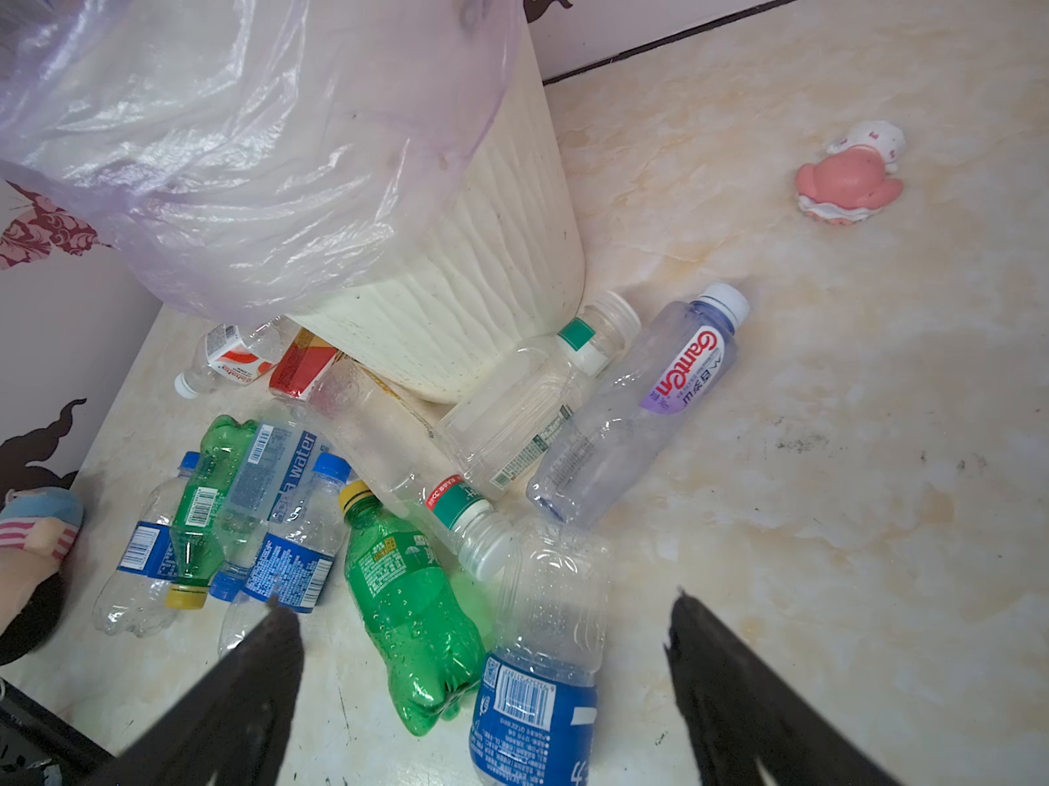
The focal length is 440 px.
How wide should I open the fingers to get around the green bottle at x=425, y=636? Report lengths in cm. 5.8 cm
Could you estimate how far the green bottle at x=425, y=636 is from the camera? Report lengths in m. 0.274 m
